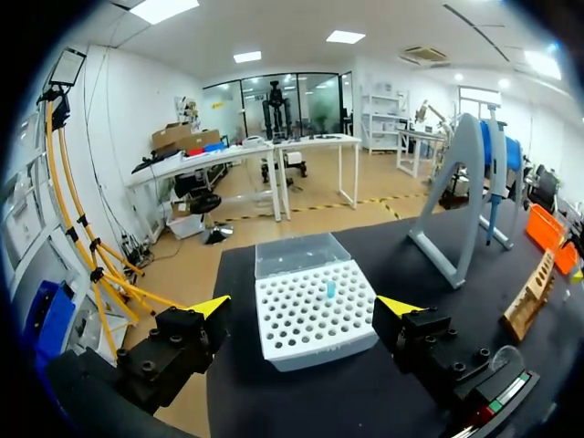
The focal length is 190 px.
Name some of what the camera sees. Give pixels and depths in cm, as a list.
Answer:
- white tip box [301,323]: 17.7 cm

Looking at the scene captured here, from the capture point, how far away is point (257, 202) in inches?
92.81

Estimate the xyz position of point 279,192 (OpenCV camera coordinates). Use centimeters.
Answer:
(-29.4, -47.0, 251.3)

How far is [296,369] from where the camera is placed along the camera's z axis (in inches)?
7.14

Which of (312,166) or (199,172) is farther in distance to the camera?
(312,166)

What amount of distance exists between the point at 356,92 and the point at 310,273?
5.09 meters

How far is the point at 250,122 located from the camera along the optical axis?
480.4 centimetres

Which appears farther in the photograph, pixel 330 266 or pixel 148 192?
pixel 148 192

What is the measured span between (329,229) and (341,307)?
158.6cm

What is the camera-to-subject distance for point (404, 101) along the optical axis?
365.7cm

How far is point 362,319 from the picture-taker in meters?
0.17

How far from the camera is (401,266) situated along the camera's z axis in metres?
0.31

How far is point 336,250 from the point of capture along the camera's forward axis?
1.000 ft

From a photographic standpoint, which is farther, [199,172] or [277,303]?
[199,172]

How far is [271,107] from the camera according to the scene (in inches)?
102.36

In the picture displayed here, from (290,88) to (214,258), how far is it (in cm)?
513.4

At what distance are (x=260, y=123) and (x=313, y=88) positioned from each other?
73.65 inches

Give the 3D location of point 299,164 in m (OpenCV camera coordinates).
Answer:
(-0.037, -1.011, 2.950)
